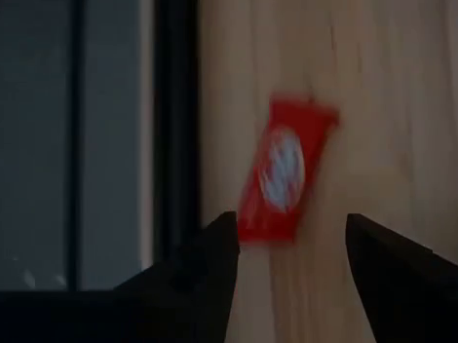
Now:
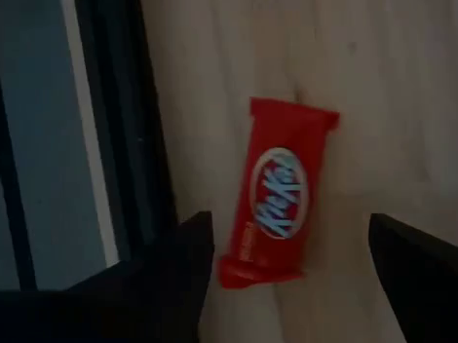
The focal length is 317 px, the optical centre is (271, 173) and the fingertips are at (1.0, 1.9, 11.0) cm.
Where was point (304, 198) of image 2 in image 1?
[302, 181]
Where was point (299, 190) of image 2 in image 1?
[299, 174]
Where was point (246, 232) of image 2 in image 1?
[253, 204]
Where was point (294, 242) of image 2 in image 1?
[290, 217]
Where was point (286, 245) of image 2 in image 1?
[283, 218]
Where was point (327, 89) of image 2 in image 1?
[334, 90]
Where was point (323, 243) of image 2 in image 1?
[315, 223]
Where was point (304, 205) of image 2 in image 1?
[301, 187]
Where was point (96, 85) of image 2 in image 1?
[156, 88]
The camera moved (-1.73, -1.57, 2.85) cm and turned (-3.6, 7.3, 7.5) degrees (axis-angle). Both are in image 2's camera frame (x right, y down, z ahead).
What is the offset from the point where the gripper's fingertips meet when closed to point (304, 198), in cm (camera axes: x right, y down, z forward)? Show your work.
Match in image 1: (302, 181)
Lens distortion: small
With the camera's turn undone = (302, 181) rotated by (3.6, -7.3, -7.5) degrees = (261, 160)
Disparity in x = 261 − 304 = -43 px
Pixels from centre = 261 − 271 = -10 px
Depth = (focal length × move right − pixels from centre × move ahead) / disparity = (317 × (-1.73) − (-10) × 2.85) / (-43) = (-548.41 − (-28.5)) / (-43) = -519.91 / (-43) = 12.1 cm
Right of the camera = (x − centre x) × depth / focal length = (304 − 271) × 12.1 / 317 = 1.3 cm
Down from the camera = (y − centre y) × depth / focal length = (198 − 173) × 12.1 / 317 = 1.0 cm
From the fingertips = (right, down, depth) − fingertips = (1.3, 1.0, 12.1) − (1.0, 1.9, 11.0) = (0.3, -0.9, 1.1) cm
Between the fingers? maybe
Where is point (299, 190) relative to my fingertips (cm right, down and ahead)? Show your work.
Match in image 1: (299, 174)
Lens distortion: small
With the camera's turn undone = (299, 174) rotated by (3.6, -7.3, -7.5) degrees = (257, 153)
Disparity in x = 257 − 299 = -42 px
Pixels from centre = 257 − 271 = -14 px
Depth = (focal length × move right − pixels from centre × move ahead) / disparity = (317 × (-1.73) − (-14) × 2.85) / (-42) = (-548.41 − (-39.9)) / (-42) = -508.51 / (-42) = 12.1 cm
Right of the camera = (x − centre x) × depth / focal length = (299 − 271) × 12.1 / 317 = 1.1 cm
Down from the camera = (y − centre y) × depth / focal length = (190 − 173) × 12.1 / 317 = 0.6 cm
From the fingertips = (right, down, depth) − fingertips = (1.1, 0.6, 12.1) − (1.0, 1.9, 11.0) = (0.1, -1.3, 1.1) cm
Between the fingers? no
